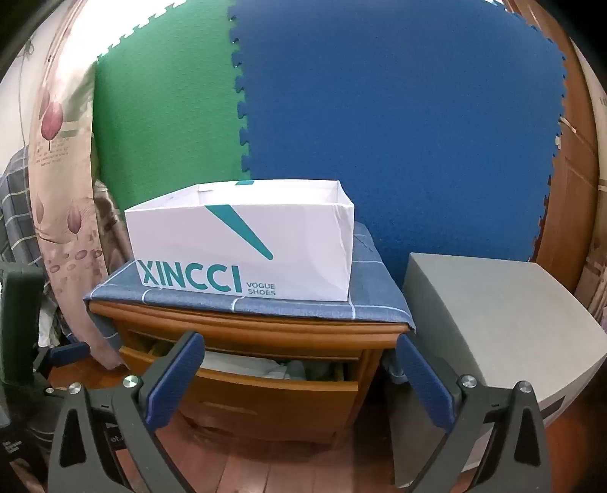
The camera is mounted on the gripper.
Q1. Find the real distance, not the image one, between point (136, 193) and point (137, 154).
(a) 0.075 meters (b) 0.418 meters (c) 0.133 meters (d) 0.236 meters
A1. (c)

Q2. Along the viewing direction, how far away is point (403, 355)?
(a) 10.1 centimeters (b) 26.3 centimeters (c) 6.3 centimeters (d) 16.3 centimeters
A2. (a)

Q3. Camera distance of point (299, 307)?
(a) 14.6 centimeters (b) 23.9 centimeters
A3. (b)

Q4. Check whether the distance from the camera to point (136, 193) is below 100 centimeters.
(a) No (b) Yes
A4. (b)

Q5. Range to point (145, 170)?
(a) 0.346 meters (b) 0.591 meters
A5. (b)

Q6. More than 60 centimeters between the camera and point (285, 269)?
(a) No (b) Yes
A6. (a)

